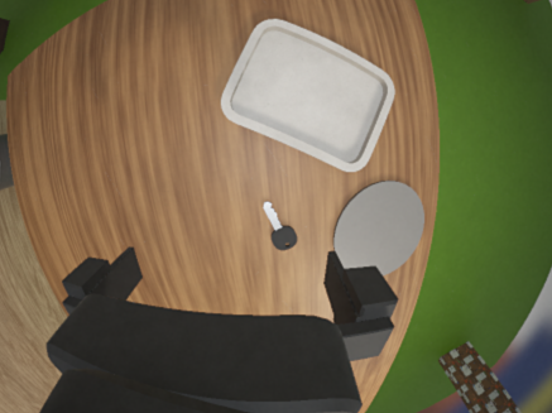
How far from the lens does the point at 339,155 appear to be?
176 mm

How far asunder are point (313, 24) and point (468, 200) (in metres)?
1.41

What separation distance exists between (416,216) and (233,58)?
8.77 inches

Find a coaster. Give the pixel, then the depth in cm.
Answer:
(379,226), 19.7 cm

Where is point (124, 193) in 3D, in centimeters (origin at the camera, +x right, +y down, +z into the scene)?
(-14.3, -1.1, 17.8)

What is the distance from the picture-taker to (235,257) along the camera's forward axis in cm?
20.2

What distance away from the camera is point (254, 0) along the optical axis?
0.13 m

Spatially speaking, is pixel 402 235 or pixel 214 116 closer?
pixel 214 116

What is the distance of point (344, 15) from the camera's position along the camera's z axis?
0.14m

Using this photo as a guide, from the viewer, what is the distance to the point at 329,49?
0.473ft

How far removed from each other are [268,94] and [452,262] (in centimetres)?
157.9

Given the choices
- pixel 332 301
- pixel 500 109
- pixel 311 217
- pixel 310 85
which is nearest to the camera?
pixel 332 301

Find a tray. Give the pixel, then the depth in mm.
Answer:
(308, 95), 160 mm

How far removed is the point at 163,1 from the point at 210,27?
6.3cm

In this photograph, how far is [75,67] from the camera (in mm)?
133

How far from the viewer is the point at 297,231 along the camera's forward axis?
0.649ft

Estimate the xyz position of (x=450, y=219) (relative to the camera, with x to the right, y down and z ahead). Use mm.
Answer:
(1006, 81, 1022)

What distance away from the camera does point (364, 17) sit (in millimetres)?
141

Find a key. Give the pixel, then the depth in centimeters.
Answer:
[281,231], 19.3 centimeters
